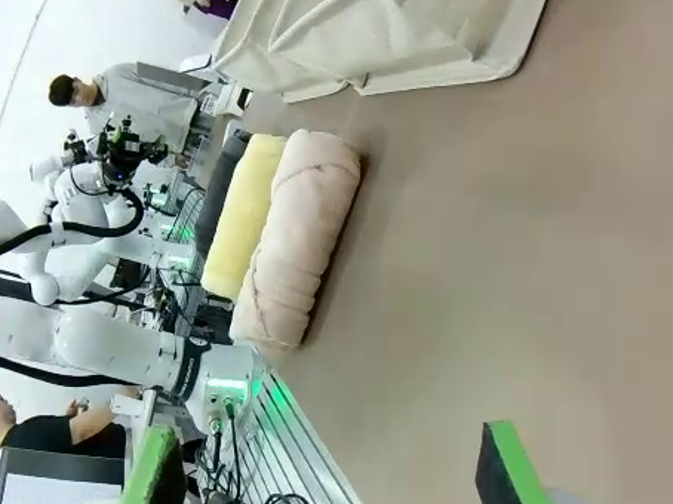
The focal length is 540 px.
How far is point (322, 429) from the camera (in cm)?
45.3
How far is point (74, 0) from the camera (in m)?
3.915
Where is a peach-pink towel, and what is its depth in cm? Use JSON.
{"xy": [295, 236], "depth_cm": 48.6}
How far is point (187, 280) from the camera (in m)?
2.113
